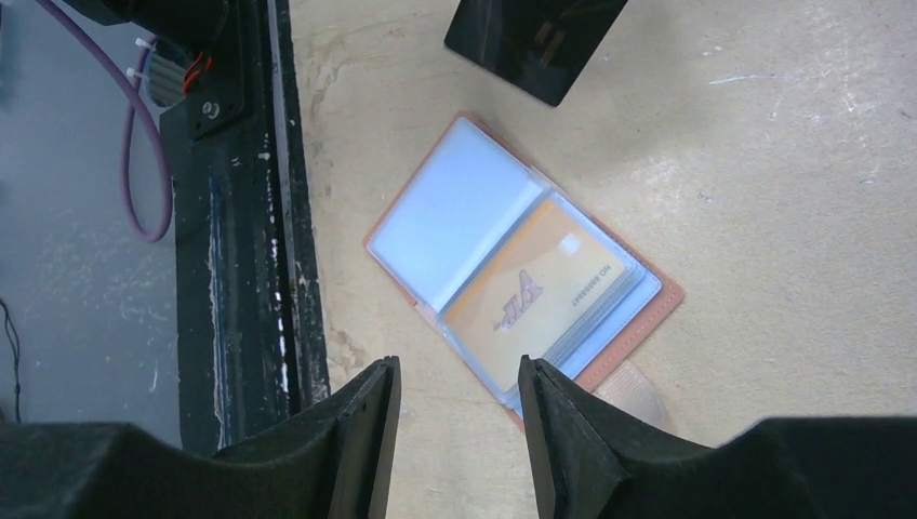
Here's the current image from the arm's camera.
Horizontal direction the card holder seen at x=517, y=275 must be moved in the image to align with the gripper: left.
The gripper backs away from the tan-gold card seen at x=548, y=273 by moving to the left.
